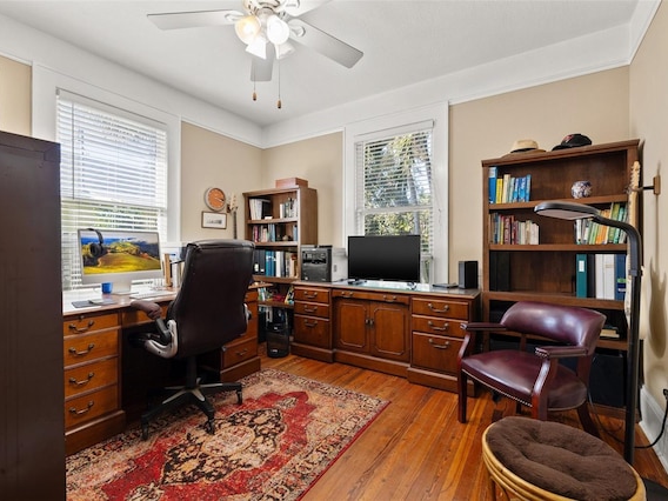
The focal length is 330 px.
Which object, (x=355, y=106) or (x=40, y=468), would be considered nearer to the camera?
(x=40, y=468)

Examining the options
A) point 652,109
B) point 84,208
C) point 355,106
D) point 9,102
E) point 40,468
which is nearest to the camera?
point 40,468

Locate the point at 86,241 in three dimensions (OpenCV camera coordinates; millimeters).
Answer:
(-1760, -63, 2378)

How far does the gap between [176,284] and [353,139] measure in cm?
240

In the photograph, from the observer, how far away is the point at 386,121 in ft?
11.7

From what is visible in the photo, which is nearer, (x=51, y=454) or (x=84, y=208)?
(x=51, y=454)

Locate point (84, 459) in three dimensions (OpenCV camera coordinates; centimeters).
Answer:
(-136, 114, 182)

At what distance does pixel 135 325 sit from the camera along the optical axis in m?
2.21

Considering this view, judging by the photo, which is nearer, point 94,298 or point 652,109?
point 652,109

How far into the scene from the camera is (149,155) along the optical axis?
10.9 ft

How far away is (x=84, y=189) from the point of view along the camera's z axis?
9.28ft

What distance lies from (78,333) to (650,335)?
340 centimetres

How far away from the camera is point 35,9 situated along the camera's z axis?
2.32 meters

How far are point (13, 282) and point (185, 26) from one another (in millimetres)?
1810

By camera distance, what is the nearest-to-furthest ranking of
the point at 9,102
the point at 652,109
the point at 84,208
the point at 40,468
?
the point at 40,468, the point at 652,109, the point at 9,102, the point at 84,208

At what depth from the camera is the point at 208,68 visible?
3.08 meters

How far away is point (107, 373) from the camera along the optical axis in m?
2.04

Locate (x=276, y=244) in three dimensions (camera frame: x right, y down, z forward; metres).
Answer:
(-0.69, -0.08, 4.03)

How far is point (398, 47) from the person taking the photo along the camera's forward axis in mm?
2746

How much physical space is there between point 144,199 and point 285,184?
149 centimetres

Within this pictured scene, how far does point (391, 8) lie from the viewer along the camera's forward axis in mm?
2290

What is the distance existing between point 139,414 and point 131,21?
2.81 metres

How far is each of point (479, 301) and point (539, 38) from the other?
2170 millimetres
